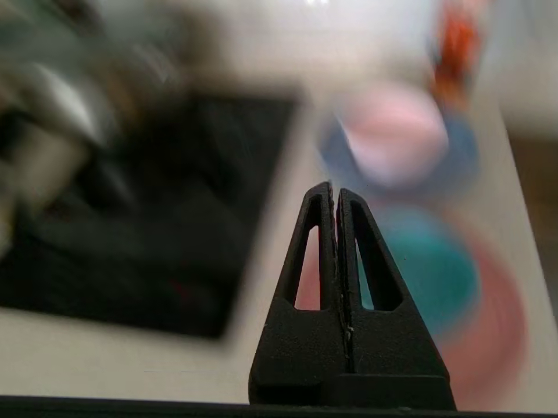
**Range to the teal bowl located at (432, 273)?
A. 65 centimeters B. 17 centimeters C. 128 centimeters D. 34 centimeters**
D

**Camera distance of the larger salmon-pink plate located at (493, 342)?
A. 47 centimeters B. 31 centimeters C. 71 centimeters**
B

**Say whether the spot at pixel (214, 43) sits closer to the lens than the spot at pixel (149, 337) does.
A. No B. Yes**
A

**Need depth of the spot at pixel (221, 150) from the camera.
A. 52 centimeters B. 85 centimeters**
A

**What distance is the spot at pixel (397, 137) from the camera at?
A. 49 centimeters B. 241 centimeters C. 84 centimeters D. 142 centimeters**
A

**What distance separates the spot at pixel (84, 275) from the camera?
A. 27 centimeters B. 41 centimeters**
B

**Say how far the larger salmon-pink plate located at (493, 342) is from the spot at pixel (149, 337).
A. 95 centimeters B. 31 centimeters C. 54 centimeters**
B

